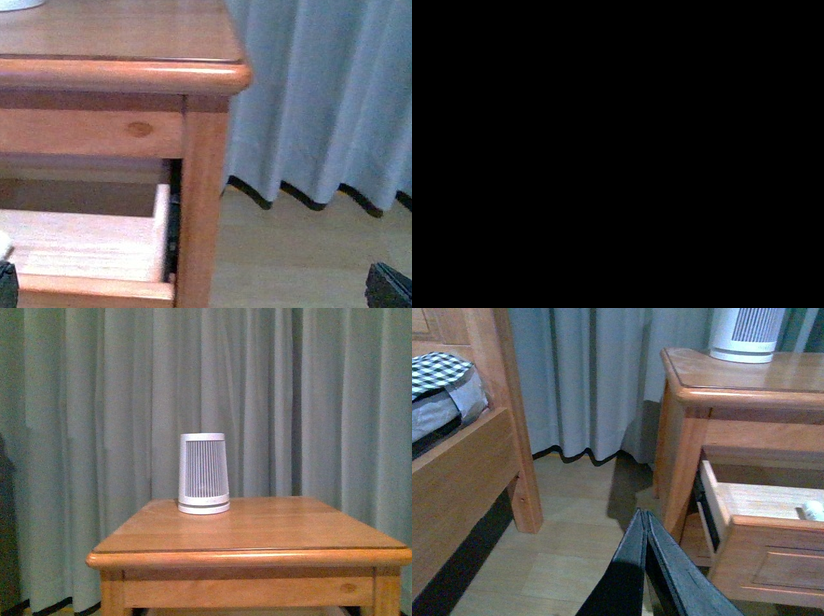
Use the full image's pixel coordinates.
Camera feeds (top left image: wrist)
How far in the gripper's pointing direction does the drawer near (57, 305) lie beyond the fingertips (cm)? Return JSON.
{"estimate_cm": 15.5}
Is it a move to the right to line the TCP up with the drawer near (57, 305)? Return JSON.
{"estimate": false}
